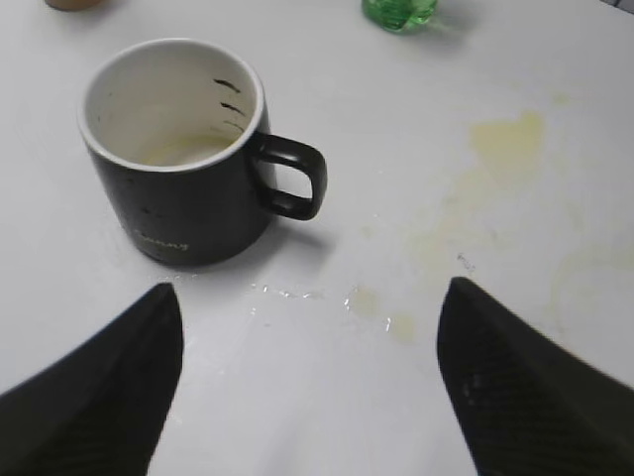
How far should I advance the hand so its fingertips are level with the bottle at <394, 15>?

0.29 m

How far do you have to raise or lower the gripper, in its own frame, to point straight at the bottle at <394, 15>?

0.06 m up

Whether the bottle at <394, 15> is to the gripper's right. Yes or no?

yes

